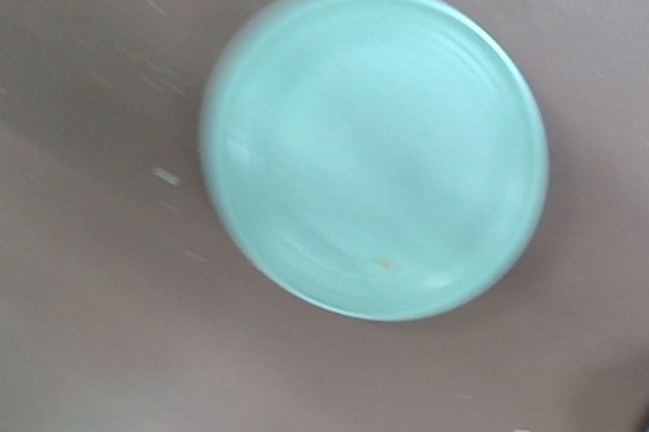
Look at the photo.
The physical width of the blue plate at (375, 140) comes out to 21 centimetres.
